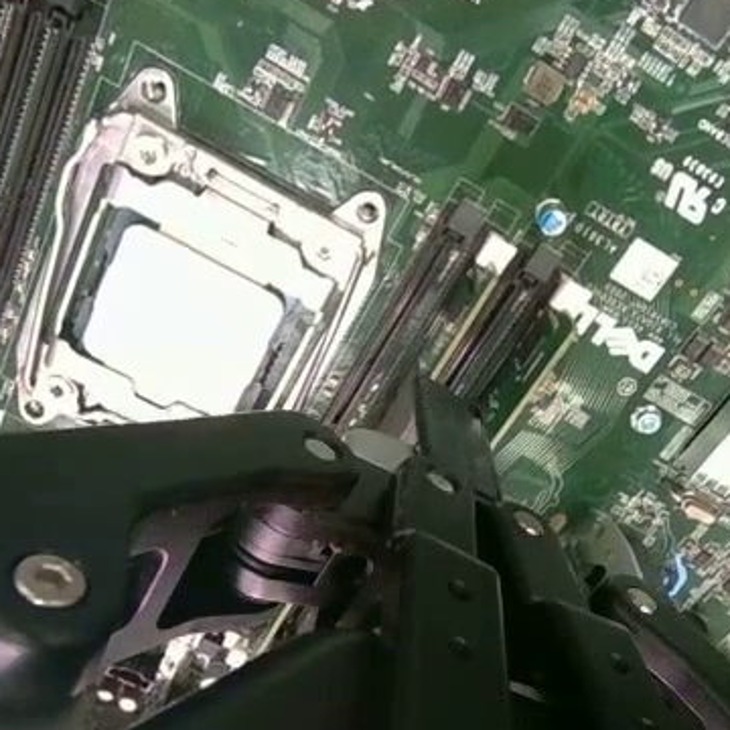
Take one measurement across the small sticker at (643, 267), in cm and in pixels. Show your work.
Actual size ~ 1.3 cm
Opposite edges: (624, 256), (665, 281)
Size in pixels = sqrt((665 - 624)**2 + (281 - 256)**2) = 48 px
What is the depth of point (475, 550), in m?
0.119
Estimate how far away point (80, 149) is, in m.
0.187
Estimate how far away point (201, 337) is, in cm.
20.6
